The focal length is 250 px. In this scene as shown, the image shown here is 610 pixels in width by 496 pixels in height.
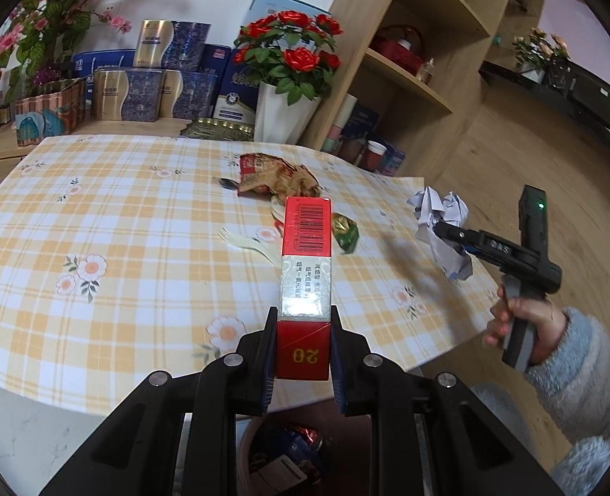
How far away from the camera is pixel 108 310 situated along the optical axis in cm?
18.2

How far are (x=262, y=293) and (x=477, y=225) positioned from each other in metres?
0.80

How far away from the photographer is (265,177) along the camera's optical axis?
0.38 metres

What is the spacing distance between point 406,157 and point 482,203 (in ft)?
1.15

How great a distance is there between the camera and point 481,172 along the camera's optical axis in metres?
0.70

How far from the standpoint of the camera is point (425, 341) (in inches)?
12.37

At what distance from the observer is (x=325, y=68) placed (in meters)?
0.54

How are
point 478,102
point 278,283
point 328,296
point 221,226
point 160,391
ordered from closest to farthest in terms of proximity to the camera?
point 160,391 → point 328,296 → point 278,283 → point 221,226 → point 478,102

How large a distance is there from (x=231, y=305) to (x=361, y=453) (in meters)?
0.43

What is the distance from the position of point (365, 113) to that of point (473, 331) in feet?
2.89

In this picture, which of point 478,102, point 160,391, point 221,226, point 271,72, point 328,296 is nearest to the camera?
point 160,391

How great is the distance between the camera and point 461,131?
0.73 m

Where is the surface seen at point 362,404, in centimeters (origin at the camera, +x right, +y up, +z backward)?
(1.7, -4.6, -6.3)

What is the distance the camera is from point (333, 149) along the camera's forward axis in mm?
742

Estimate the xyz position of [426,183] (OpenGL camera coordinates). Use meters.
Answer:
(0.472, 0.251, -0.869)

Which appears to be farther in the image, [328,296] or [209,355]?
[209,355]

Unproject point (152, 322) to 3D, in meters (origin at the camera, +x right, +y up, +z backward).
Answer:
(-0.145, -0.071, -0.199)

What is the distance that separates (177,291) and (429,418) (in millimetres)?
248

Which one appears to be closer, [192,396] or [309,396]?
[192,396]

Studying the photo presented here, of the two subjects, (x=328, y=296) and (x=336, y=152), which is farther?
(x=336, y=152)

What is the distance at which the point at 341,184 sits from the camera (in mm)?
605

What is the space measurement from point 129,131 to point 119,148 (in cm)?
19.3

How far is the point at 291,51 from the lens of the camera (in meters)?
0.43
